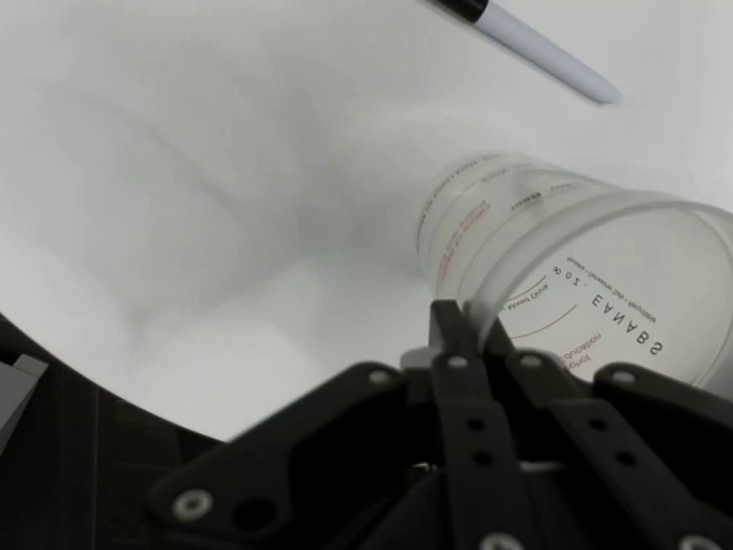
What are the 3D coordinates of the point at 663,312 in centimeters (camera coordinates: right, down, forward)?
(10.3, 1.3, 19.6)

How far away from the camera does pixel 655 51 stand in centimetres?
29.1

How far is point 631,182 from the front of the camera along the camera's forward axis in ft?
1.06

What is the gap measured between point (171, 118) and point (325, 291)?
128mm

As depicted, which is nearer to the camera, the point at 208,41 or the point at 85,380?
the point at 208,41

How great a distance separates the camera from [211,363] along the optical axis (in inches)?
13.92

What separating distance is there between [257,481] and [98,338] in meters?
0.29

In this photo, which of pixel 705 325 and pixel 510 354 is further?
pixel 705 325

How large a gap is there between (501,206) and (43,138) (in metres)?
0.24

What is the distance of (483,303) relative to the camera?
0.15m

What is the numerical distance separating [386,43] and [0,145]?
0.667 feet

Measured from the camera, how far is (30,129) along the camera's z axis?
0.28 metres

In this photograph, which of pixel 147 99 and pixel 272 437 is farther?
pixel 147 99

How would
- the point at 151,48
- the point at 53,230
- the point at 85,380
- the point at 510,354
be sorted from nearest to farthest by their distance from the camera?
the point at 510,354, the point at 151,48, the point at 53,230, the point at 85,380

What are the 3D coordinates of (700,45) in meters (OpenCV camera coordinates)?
(0.172, -0.118, 0.292)

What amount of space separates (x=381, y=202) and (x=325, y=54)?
8.3 centimetres

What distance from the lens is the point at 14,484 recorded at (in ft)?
4.07

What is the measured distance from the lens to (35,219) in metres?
0.30

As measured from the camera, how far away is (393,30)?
0.908ft

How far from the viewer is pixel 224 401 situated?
14.44 inches

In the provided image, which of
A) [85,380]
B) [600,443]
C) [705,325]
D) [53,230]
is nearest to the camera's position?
[600,443]

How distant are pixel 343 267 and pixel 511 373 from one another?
0.21 m

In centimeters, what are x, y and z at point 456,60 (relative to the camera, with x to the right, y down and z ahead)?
(4.6, -10.9, 28.6)
